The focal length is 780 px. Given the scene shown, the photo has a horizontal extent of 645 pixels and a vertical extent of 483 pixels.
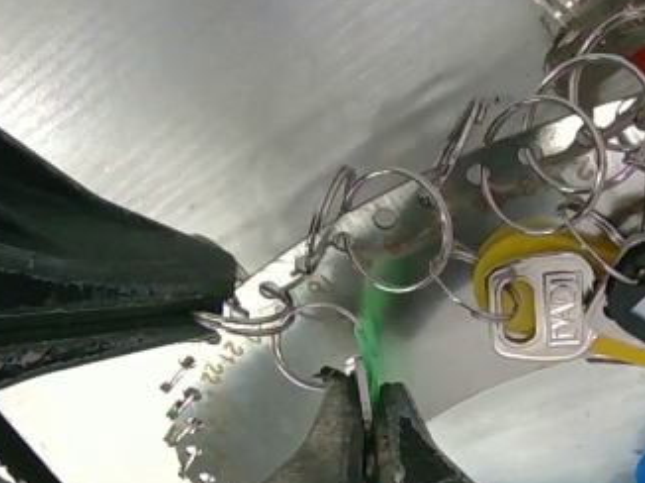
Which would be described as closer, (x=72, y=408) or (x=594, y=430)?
(x=594, y=430)

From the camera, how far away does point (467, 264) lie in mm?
144

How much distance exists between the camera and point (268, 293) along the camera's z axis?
0.504 ft

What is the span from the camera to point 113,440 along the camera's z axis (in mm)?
232

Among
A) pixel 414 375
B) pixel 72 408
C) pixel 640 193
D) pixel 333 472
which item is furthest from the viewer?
pixel 72 408

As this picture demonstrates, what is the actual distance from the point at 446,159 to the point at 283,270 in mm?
38

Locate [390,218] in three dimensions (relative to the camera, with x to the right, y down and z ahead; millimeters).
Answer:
(13, -4, 145)

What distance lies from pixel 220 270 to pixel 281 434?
43 millimetres

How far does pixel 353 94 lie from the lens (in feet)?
0.530

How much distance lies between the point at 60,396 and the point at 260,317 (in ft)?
0.354

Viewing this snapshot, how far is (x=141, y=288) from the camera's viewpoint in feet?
0.421

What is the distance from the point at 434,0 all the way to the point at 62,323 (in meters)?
0.088

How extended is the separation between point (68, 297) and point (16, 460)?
0.160 m

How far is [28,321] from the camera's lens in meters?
0.117

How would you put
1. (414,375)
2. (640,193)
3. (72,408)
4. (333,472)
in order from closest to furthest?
(333,472) → (640,193) → (414,375) → (72,408)

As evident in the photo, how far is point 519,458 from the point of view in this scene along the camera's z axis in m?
0.185

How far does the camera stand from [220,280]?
5.65 inches

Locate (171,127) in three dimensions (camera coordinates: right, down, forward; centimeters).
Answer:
(-3.4, -2.5, 18.0)

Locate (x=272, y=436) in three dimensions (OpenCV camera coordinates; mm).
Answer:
(-11, 42, 166)

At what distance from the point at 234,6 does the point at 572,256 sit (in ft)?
0.277

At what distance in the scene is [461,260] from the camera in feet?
0.472

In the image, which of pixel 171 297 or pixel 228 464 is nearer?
pixel 171 297

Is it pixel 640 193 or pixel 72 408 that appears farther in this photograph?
pixel 72 408
